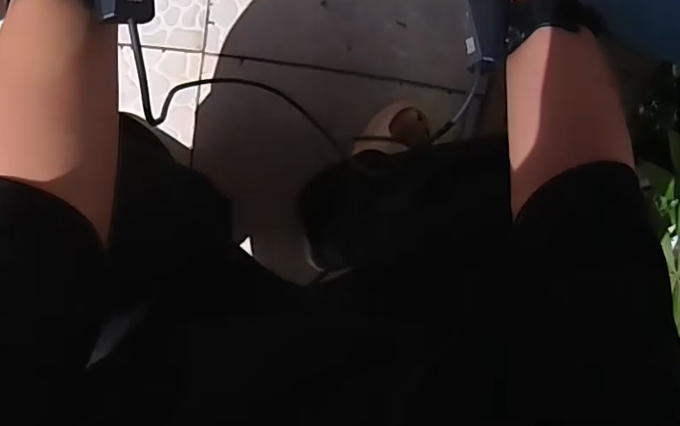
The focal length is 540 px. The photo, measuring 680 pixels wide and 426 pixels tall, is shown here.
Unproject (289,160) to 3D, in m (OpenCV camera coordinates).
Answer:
(-0.071, -0.073, 0.749)

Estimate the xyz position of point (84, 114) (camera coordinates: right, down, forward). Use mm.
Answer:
(-138, -54, 265)

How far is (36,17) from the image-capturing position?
24.4cm

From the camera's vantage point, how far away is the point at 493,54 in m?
0.351

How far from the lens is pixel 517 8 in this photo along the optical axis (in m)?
0.349

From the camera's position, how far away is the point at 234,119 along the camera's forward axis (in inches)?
28.02

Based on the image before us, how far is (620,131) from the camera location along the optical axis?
309 mm

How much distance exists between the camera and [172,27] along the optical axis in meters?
0.646

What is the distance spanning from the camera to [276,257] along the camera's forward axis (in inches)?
32.81

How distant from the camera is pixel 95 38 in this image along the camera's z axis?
0.269 meters

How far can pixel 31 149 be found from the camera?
24.4 cm
